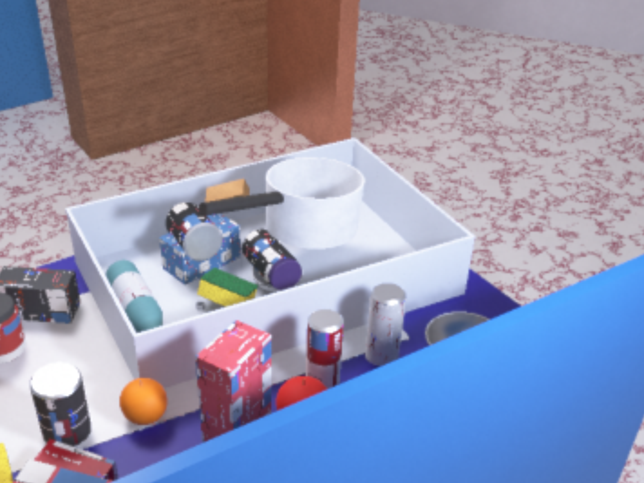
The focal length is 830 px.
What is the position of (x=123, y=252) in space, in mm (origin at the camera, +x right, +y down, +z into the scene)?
(-381, 19, 1581)

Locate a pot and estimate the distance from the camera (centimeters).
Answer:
(304, 212), 141.8 centimeters

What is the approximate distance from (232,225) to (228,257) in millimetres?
63

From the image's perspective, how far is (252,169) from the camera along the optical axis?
164.1cm

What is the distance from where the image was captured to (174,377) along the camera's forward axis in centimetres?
127.8

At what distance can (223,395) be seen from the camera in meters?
1.104

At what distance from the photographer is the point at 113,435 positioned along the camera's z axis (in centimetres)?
119.3

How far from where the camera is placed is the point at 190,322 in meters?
1.238

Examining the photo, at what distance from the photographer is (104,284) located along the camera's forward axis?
1.321 meters

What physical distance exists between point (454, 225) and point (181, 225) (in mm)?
474

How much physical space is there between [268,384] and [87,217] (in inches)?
21.48

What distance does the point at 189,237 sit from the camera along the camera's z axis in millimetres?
1451

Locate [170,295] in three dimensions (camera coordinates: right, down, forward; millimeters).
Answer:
(-271, 96, 1473)

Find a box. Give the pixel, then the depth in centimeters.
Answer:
[40,293], 136.8 centimeters

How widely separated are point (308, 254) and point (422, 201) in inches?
9.01

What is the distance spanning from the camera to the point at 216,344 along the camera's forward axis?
1116 mm
